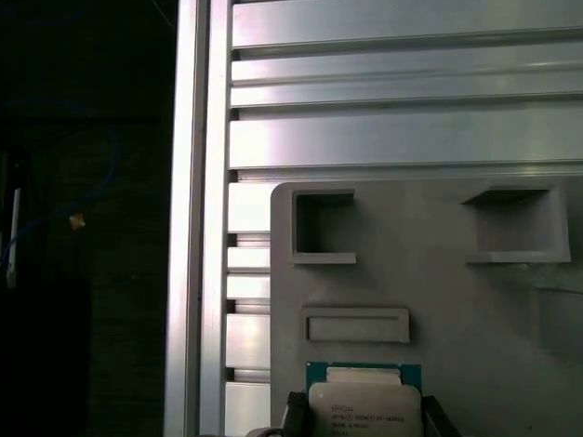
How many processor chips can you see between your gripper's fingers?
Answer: There is one processor chip between my gripper's fingers.
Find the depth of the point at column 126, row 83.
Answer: 1.072 metres
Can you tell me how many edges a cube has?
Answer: A cube has twelve edges.
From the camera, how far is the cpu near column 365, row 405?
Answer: 0.115 metres
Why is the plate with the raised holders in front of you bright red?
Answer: It isn't red; the plate with the raised holders is grey.
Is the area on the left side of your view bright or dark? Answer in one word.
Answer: Dark
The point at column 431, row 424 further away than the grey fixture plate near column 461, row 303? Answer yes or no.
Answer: No
